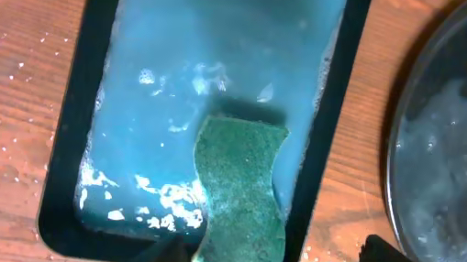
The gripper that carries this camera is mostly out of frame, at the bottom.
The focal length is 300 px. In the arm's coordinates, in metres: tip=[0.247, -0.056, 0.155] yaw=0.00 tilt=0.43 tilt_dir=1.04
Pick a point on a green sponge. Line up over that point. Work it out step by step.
Green sponge: at (241, 190)
Going straight down, the gripper lands at: (232, 172)
Error right in the image ~ 0.007 m
Error up in the image ~ -0.014 m
Image right, in the arm's axes = (cos(yaw), sin(yaw)) = (cos(0.00), sin(0.00)) = (1.000, 0.000)
Image up, in the arm's axes = (-sin(yaw), cos(yaw)) = (0.000, 1.000)
Move = error right * image right + error up * image up = 0.007 * (1.000, 0.000) + (-0.014) * (0.000, 1.000) = (0.007, -0.014) m
Goal = tip + move = (0.247, -0.056) + (0.007, -0.014) = (0.254, -0.070) m
Length of the move = sqrt(0.007**2 + (-0.014)**2) = 0.016 m
Lined up before moving (within 0.02 m)? 0.016 < 0.02, so yes
